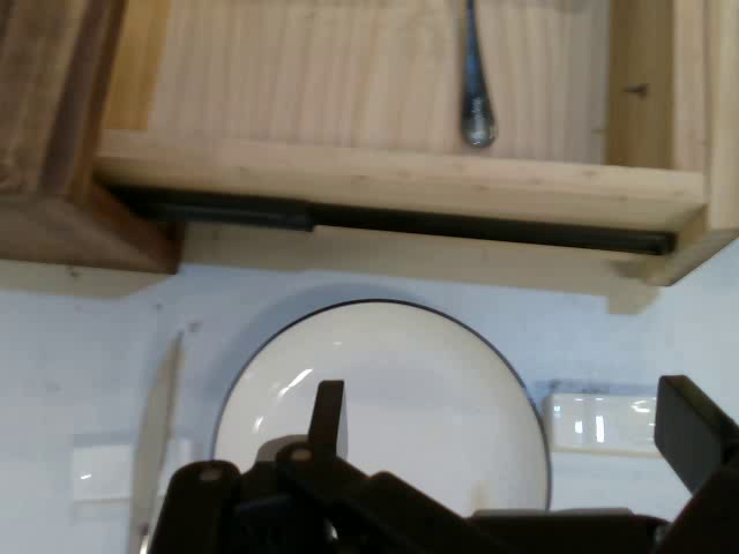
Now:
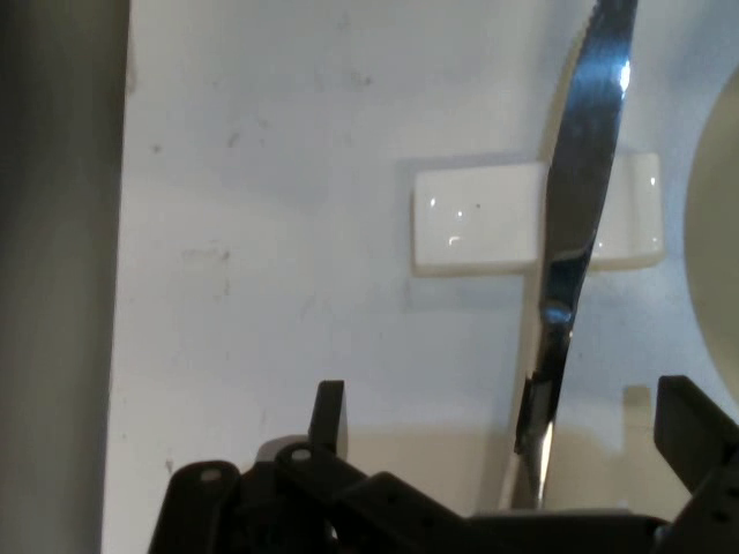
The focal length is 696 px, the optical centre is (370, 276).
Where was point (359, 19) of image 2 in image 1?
[53, 352]
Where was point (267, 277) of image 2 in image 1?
out of view
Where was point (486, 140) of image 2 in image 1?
[118, 425]
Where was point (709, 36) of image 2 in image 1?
[230, 372]
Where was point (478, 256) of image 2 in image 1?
[101, 498]
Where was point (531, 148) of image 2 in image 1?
[141, 430]
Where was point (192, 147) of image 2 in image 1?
out of view
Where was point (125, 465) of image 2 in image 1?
out of view
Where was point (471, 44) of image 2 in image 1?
[113, 370]
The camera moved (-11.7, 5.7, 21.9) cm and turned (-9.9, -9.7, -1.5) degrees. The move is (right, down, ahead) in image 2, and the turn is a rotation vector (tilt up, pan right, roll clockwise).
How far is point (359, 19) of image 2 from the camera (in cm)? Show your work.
Match in image 1: (53, 352)
Lens distortion: small
Corrected for the turn = (53, 352) rotated by (9.9, 9.7, 1.5) degrees = (187, 224)
Shift in y = 224 - 19 = 205 px
Pixels from centre = 224 - 276 = -52 px
Depth = (focal length * move down - pixels from centre * move ahead) / shift = (696 * 5.7 - (-52) * 21.9) / 205 = (3967.2 - (-1138.8)) / 205 = 5106 / 205 = 24.9 cm
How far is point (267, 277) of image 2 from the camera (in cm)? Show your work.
Match in image 1: out of view, so can't triangulate
Depth ≈ 24.9 cm
